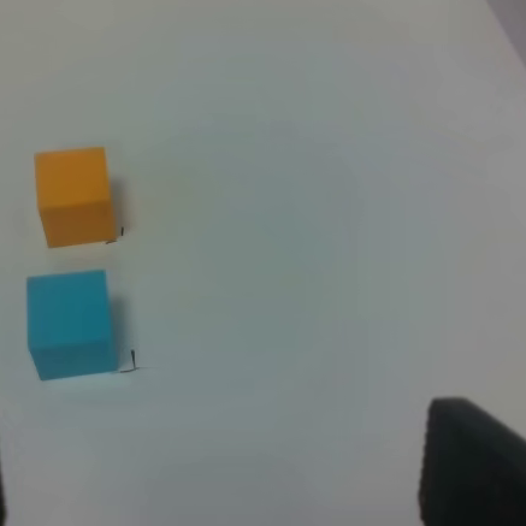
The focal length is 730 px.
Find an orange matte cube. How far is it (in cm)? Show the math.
Pixel: (75, 206)
Edge pixels: (68, 150), (80, 243)
Span in pixels = √((80 − 68)² + (243 − 150)²) = 94 px
Real span ≈ 5.4 cm
Distance from the camera = focal length × real span / span in pixels = 730 × 5.4 / 94 = 41.9 cm
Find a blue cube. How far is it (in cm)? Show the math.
Pixel: (70, 315)
Edge pixels: (62, 275), (75, 374)
Span in pixels = √((75 − 62)² + (374 − 275)²) = 100 px
Real span ≈ 5.2 cm
Distance from the camera = focal length × real span / span in pixels = 730 × 5.2 / 100 = 38.0 cm
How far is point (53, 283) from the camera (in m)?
0.372
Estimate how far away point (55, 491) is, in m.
0.352
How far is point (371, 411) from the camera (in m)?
0.376
